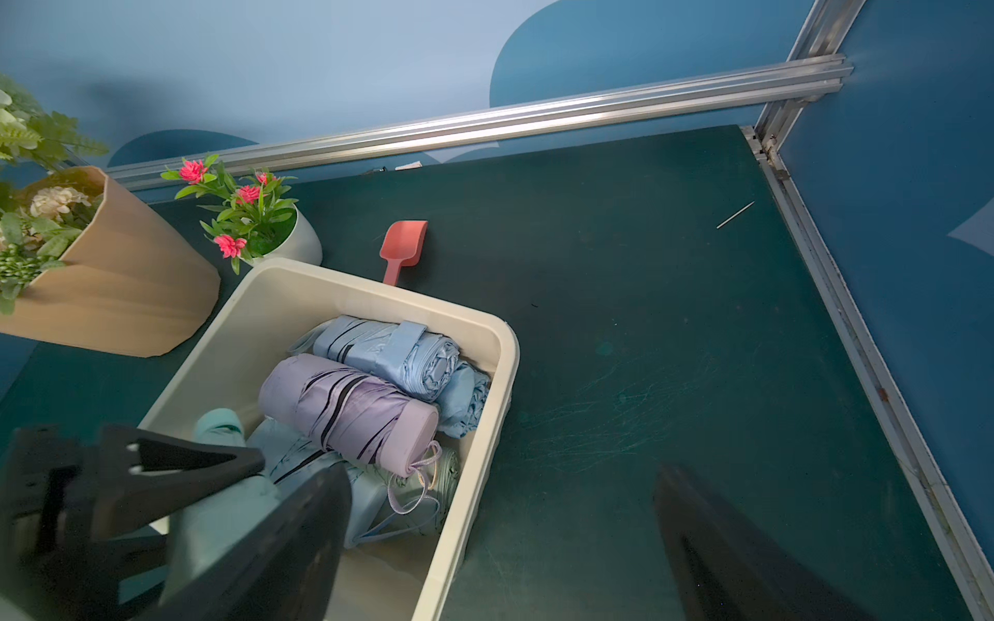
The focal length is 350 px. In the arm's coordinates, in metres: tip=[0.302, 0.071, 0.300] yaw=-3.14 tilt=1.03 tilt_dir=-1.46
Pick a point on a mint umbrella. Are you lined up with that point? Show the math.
Mint umbrella: at (218, 428)
Where the gripper would land if lowered straight down: (555, 520)
Offset right in the picture ≈ -0.223 m
Offset up in the picture ≈ 0.046 m
Picture right, in the arm's axes = (cos(yaw), sin(yaw)) = (cos(-3.14), sin(-3.14)) = (-1.000, -0.002)
Picture up, in the arm's axes = (-sin(yaw), cos(yaw)) = (0.002, -1.000)
Move = offset right × picture right + offset up × picture up = -0.223 × (-1.000, -0.002) + 0.046 × (0.002, -1.000) = (0.223, -0.046) m
New position = tip + move = (0.302, 0.071) + (0.223, -0.046) = (0.525, 0.025) m
Length of the move = √(0.223² + (-0.046)²) = 0.228 m
Lined up (within 0.02 m)? 0.228 ≥ 0.02, so no
